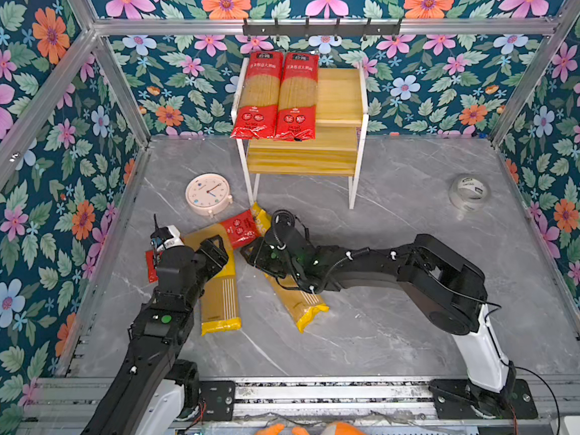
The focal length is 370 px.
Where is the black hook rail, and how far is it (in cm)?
(277, 30), 93.7 cm
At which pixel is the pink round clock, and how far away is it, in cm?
(209, 194), 106.1 cm
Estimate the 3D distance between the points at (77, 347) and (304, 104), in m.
0.76
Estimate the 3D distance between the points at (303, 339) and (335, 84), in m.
0.59
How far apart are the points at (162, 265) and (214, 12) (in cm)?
64.5
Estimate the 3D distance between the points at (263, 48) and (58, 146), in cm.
56.5
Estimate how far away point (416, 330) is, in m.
0.85
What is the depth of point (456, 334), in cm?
53.8
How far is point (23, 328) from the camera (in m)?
0.76
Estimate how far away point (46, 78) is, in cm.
80.9
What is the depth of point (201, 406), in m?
0.74
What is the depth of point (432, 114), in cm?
120.6
